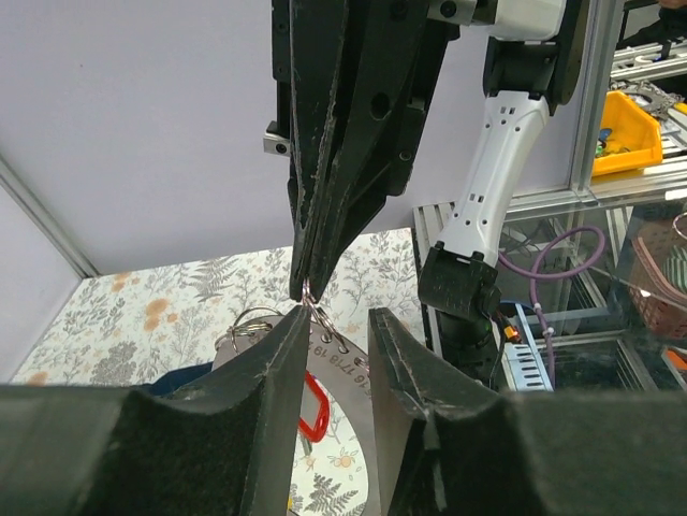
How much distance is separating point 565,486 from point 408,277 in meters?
0.651

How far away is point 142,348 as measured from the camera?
0.691m

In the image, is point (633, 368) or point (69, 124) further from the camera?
point (69, 124)

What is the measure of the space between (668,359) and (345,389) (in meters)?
0.494

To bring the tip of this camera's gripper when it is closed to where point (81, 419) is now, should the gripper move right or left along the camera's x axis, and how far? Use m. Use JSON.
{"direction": "left", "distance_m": 0.017}

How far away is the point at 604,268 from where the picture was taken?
61.0cm

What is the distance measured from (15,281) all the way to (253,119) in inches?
21.29

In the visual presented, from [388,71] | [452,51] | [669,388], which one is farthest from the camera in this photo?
[452,51]

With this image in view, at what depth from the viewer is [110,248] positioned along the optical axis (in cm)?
89.9

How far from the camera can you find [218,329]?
685mm

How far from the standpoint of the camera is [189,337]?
0.688m

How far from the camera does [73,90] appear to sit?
0.677 metres

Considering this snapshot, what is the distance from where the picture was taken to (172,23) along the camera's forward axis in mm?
609

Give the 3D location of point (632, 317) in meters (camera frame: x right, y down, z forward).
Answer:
(0.372, 0.070, 0.536)

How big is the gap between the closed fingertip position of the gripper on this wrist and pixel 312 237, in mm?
33

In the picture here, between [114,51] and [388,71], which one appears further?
[114,51]

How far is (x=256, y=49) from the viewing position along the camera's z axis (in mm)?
631

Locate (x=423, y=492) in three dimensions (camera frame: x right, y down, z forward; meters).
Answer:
(0.012, 0.034, 0.062)

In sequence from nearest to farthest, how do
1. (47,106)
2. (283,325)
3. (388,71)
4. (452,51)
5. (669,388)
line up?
(283,325), (388,71), (669,388), (452,51), (47,106)

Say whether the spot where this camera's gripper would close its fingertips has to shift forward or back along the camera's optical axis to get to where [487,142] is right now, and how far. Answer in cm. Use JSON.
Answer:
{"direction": "forward", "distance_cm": 31.8}

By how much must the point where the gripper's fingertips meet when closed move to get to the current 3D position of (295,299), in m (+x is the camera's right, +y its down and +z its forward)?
(-0.016, -0.004, 0.017)

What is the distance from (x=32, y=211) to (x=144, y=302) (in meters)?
0.297

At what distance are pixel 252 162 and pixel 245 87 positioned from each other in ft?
0.438

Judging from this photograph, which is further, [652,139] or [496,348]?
[652,139]

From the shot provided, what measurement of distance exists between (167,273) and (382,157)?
0.751 metres

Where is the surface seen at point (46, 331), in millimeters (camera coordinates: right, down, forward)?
(-572, 130, 787)

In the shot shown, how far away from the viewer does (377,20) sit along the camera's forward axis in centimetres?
14.4
